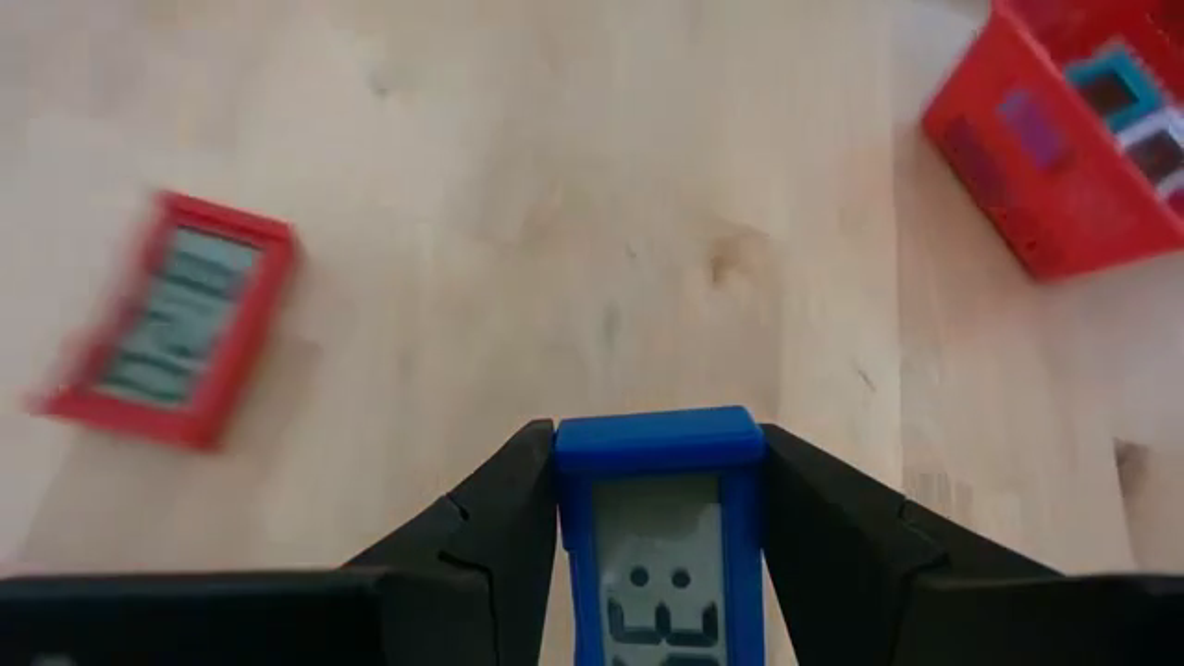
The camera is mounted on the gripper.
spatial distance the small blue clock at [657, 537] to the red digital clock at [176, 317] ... 5.1 in
